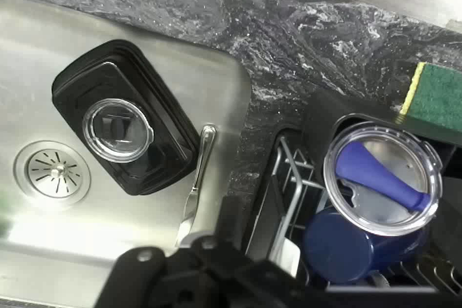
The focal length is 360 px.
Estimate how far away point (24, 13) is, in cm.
47.3
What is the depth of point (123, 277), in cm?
9.7
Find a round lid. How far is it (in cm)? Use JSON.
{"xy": [117, 131], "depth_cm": 48.2}
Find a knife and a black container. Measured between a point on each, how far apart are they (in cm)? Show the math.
Knife: at (201, 166), depth: about 56.6 cm
Black container: at (166, 129), depth: about 49.2 cm
Difference across the image: about 6.1 cm
Depth difference = 56.6 - 49.2 = 7.4 cm
Straight-line distance = sqrt(difference across the image^2 + depth difference^2) = sqrt(6.1^2 + 7.4^2) = 9.6 cm
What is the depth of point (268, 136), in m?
0.423
